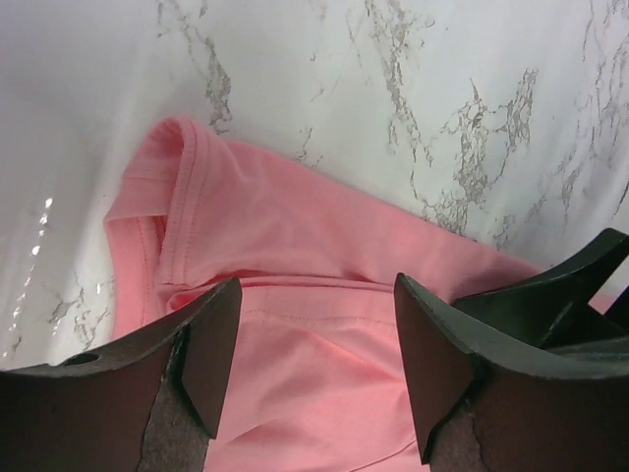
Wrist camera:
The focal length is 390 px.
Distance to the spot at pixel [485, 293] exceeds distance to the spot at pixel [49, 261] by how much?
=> Approximately 90 mm
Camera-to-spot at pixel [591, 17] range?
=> Approximately 255 mm
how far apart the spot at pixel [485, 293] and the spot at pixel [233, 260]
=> Approximately 166 mm
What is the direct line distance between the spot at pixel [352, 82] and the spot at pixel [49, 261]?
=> Approximately 163 mm
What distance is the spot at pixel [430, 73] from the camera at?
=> Approximately 215 mm
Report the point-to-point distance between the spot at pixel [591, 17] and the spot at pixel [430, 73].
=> Approximately 137 mm
